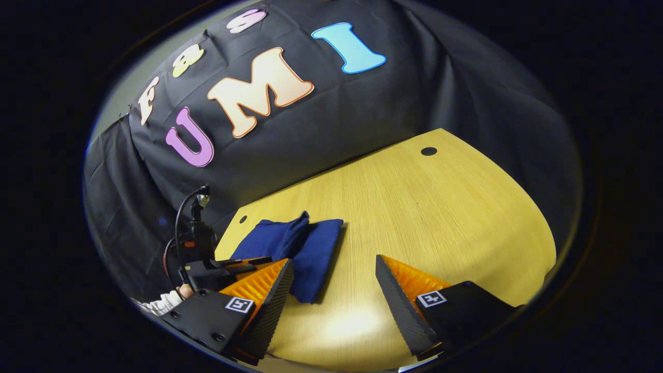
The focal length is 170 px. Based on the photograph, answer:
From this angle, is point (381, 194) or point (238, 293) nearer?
point (238, 293)

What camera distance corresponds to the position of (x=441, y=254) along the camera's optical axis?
0.223 m

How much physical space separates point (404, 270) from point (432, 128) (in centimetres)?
64.5

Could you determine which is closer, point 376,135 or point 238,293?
point 238,293

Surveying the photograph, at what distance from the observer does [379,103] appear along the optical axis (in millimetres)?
487

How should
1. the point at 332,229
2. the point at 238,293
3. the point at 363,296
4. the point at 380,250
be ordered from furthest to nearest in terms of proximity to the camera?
1. the point at 332,229
2. the point at 380,250
3. the point at 363,296
4. the point at 238,293

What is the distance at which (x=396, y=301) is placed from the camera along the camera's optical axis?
7.8 cm

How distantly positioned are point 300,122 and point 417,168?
16.98 inches

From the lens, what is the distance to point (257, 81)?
43.2 centimetres

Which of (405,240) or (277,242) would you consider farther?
(277,242)

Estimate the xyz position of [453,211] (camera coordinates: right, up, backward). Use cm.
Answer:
(24.5, -4.8, -26.8)

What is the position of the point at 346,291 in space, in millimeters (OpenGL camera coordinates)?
(27, -221, -266)

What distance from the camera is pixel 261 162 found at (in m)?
0.647

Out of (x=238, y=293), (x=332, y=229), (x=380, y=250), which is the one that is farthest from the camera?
(x=332, y=229)

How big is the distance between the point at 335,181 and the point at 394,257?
373 mm

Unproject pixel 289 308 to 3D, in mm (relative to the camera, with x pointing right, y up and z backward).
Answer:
(-96, -302, -276)

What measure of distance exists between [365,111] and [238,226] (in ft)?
2.625

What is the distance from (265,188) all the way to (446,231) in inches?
28.63

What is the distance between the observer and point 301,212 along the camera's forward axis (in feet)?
1.776

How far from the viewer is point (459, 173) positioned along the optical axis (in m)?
0.321

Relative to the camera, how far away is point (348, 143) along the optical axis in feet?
1.959

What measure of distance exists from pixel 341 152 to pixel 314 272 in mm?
483

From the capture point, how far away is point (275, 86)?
0.454 metres
